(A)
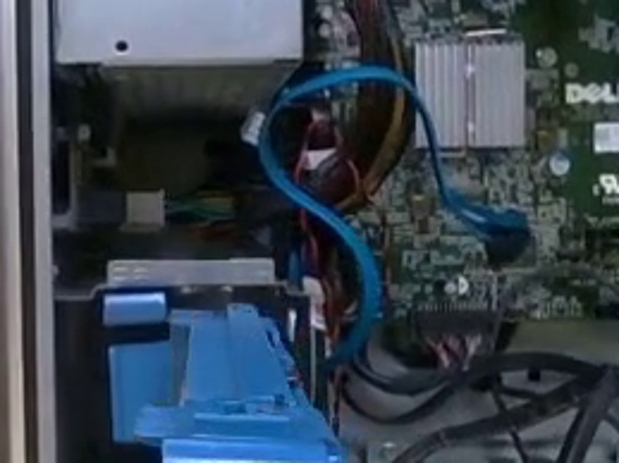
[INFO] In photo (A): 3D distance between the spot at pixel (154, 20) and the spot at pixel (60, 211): 58 millimetres
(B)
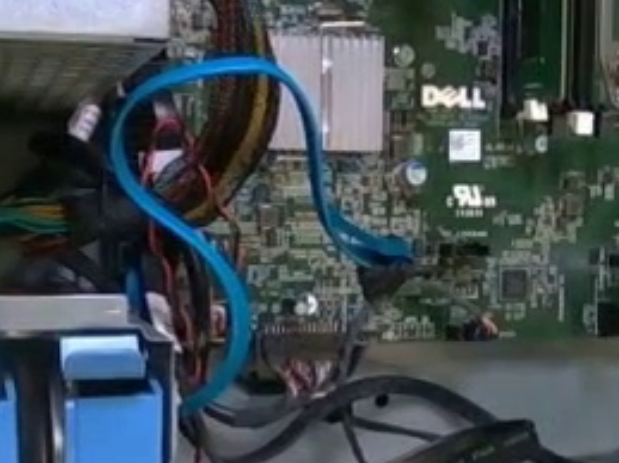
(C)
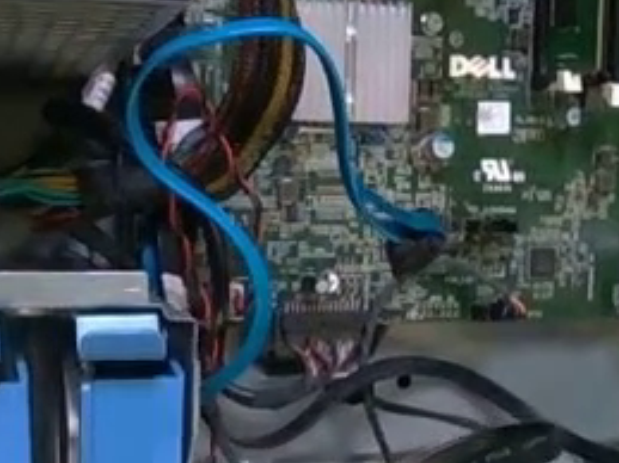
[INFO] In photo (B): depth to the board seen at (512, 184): 380 millimetres
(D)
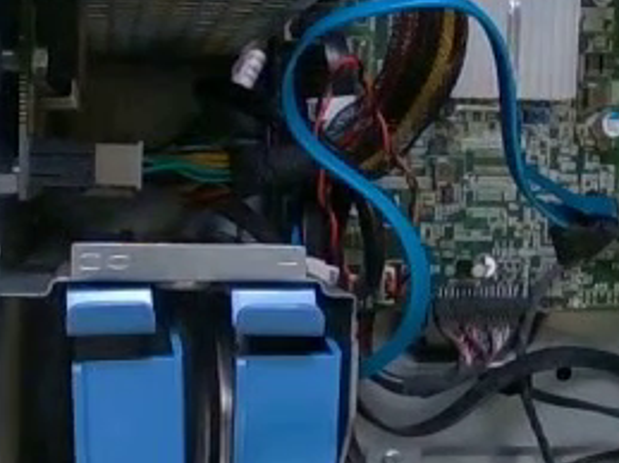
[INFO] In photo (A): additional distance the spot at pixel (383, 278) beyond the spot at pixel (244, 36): 154 millimetres
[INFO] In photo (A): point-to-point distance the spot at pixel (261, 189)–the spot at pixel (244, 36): 100 millimetres
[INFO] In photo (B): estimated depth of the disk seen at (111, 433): 188 millimetres
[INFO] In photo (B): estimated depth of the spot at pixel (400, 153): 357 millimetres
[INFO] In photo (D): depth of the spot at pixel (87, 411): 171 millimetres
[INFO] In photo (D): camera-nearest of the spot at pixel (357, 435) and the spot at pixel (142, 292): the spot at pixel (142, 292)
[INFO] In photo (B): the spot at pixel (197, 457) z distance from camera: 339 millimetres
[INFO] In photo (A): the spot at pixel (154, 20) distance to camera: 236 millimetres
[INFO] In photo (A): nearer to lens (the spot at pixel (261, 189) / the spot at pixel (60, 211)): the spot at pixel (60, 211)
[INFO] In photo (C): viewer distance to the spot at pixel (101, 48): 231 millimetres
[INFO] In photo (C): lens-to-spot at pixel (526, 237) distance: 368 millimetres
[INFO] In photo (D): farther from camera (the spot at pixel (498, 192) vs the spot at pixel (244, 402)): the spot at pixel (498, 192)
